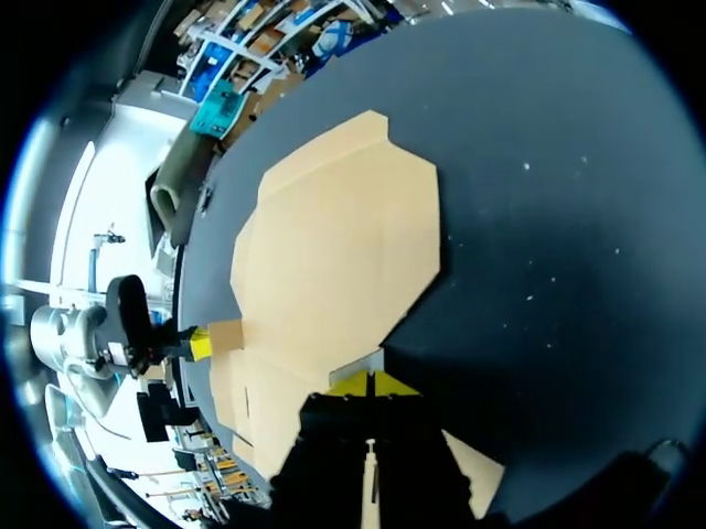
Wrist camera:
Operator: How much further from the camera does the point at <213, 260> appear to be than the blank located at <343, 241>? Tell me briefly.
Robot: by 19.7 centimeters
Operator: Estimate the true distance between the point at <213, 260> and the blank located at <343, 241>. Tell me briefly.
Robot: Straight line: 33.2 centimeters.
Operator: Which would the camera see as farther away: the point at <255, 176> or the point at <297, 327>? Tell me briefly.
Robot: Probably the point at <255, 176>.
Operator: What distance separates the point at <493, 276> from the camera? Answer in a sentence.
Robot: It's about 9.9 centimeters away.
Operator: The point at <261, 105> or the point at <259, 446>: which one is nearer the camera? Tell me briefly.
Robot: Looks like the point at <259, 446>.
Operator: What distance is the point at <186, 403> from the camera at? Answer in a sentence.
Robot: It's about 90.3 centimeters away.
Operator: Please determine how far apart the point at <255, 176> and the point at <259, 446> are. Tell me briefly.
Robot: ~36.8 centimeters
Operator: Next, the distance between the point at <261, 105> and the point at <186, 403>. Tell me briefly.
Robot: 206.1 centimeters or so.
